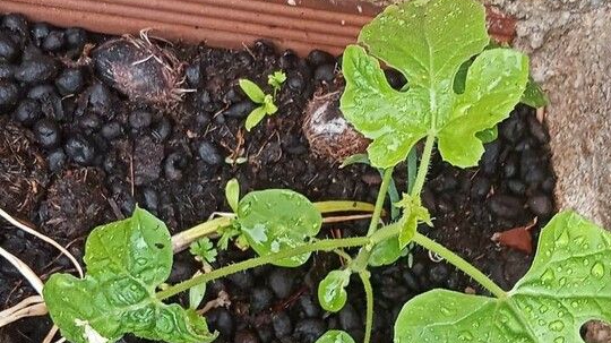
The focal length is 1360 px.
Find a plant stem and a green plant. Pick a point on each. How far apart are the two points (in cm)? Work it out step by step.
Plant stem: at (265, 262), depth ≈ 56.2 cm
Green plant: at (432, 327), depth ≈ 54.1 cm
Difference across the image ≈ 7.2 cm
Depth difference = 56.2 - 54.1 = 2.1 cm
Total distance = √(difference across the image² + depth difference²) = √(7.2² + 2.1²) = 7.5 cm
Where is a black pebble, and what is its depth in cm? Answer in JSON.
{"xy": [36, 69], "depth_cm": 65.3}
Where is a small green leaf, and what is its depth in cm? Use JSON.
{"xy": [429, 80], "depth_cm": 57.2}
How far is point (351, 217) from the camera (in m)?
0.656
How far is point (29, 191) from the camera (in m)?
0.640
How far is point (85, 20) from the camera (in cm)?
67.2
